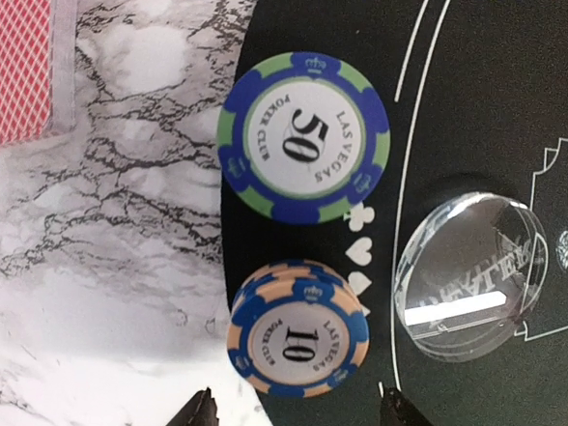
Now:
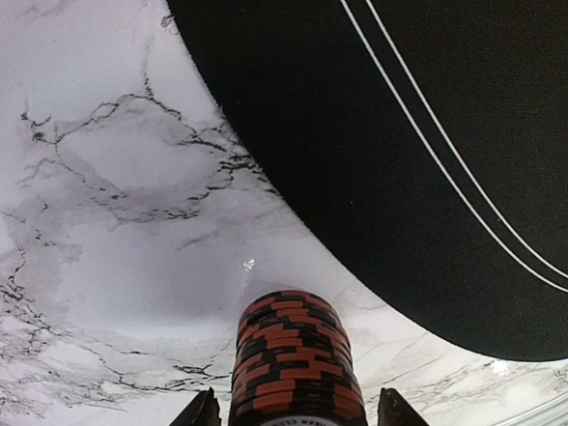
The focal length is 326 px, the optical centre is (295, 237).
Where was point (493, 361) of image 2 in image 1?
out of view
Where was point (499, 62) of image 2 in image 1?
[478, 409]
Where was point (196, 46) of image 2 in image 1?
out of view
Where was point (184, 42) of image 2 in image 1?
[272, 422]
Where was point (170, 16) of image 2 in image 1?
[262, 408]
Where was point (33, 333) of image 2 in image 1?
out of view
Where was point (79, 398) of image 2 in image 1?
out of view
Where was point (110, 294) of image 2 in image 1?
out of view
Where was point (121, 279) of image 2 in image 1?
out of view
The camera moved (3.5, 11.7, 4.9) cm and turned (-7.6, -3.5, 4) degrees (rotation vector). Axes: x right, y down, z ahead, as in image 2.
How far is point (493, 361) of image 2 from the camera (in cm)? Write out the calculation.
In image 1: out of view, so can't triangulate
Estimated depth ≈ 13.7 cm
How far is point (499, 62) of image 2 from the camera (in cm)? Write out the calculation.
In image 1: (478, 409)
Lens distortion: too large to triangulate
Estimated depth ≈ 8.1 cm
